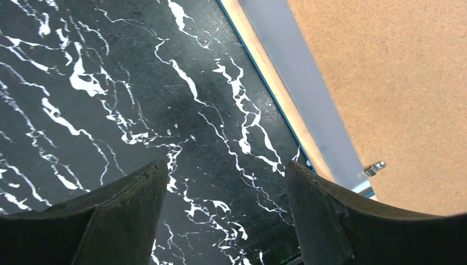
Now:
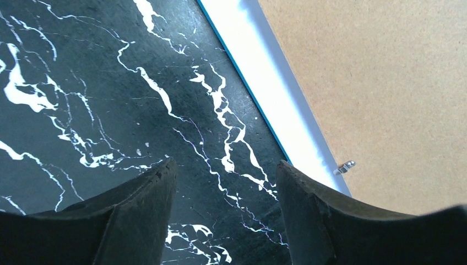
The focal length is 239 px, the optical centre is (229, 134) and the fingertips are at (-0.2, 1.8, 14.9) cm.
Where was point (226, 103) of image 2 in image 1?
[244, 91]
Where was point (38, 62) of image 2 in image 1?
[95, 56]
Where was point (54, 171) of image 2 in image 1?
[101, 146]
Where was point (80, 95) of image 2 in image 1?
[124, 82]
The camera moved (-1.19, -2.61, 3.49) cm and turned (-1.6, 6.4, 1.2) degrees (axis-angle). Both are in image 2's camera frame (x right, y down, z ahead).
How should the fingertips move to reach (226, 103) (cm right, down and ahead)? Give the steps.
In image 1: (244, 91)
Lens distortion: small
Without the rotation = (244, 91) rotated by (1.6, -6.4, -1.2) degrees = (216, 84)
Shift in y = 84 - 103 = -19 px
Pixels from centre = 84 - 134 = -50 px
Depth = (focal length * move down - pixels from centre * move ahead) / shift = (239 * (-2.61) - (-50) * 3.49) / (-19) = (-623.79 - (-174.5)) / (-19) = -449.29 / (-19) = 23.6 cm
Right of the camera = (x - centre x) * depth / focal length = (226 - 229) * 23.6 / 239 = -0.3 cm
Down from the camera = (y - centre y) * depth / focal length = (103 - 134) * 23.6 / 239 = -3.1 cm
Offset = (right, down, depth) - fingertips = (-0.3, -3.1, 23.6) - (-0.2, 1.8, 14.9) = (-0.1, -4.9, 8.7) cm
Would closing now pinch that exact spot? no
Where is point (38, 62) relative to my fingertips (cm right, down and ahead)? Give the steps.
In image 1: (95, 56)
Lens distortion: small
Without the rotation = (95, 56) rotated by (1.6, -6.4, -1.2) degrees = (54, 46)
Shift in x = 54 - 38 = 16 px
Pixels from centre = 54 - 229 = -175 px
Depth = (focal length * move right - pixels from centre * move ahead) / shift = (239 * (-1.19) - (-175) * 3.49) / 16 = (-284.41 - (-610.75)) / 16 = 326.34 / 16 = 20.4 cm
Right of the camera ≈ -16.6 cm
Down from the camera ≈ -6.3 cm
Offset = (right, down, depth) - fingertips = (-16.6, -6.3, 20.4) - (-0.2, 1.8, 14.9) = (-16.4, -8.1, 5.5) cm
Would closing now pinch that exact spot? no
